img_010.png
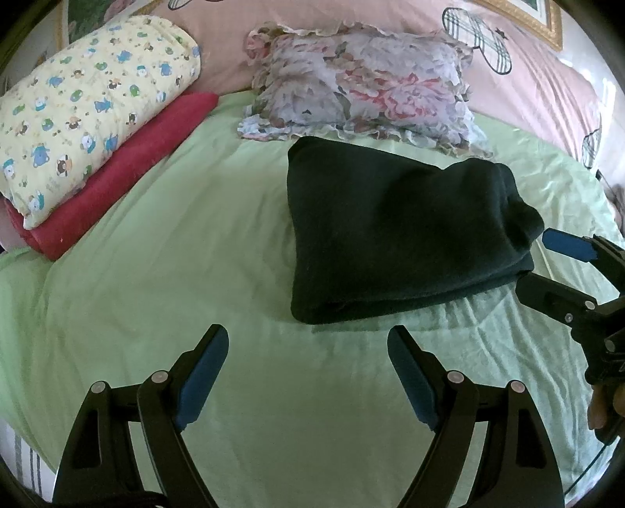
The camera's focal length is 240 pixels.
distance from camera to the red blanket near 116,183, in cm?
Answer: 27.2 cm
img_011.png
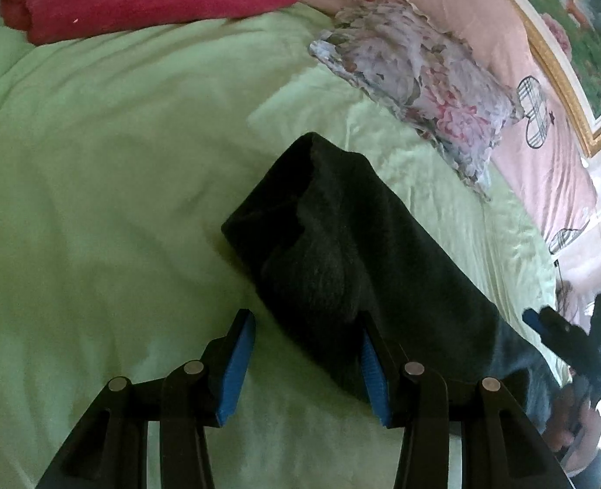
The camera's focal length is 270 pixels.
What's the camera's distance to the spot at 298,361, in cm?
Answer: 12.1 cm
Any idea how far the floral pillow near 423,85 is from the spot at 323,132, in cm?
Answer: 28.9 cm
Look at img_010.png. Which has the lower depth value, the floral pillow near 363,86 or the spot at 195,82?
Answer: the floral pillow near 363,86
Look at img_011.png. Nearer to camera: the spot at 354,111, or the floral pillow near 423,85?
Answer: the spot at 354,111
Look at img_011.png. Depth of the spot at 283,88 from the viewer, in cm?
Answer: 23.0 cm
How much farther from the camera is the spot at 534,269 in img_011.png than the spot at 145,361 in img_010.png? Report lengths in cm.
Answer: 38.0 cm
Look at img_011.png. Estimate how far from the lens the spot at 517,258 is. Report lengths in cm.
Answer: 45.6 cm
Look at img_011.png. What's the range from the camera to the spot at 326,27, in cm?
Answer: 38.6 cm
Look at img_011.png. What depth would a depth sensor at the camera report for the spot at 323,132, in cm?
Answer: 23.2 cm
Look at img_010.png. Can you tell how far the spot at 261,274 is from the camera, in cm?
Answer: 19.7 cm
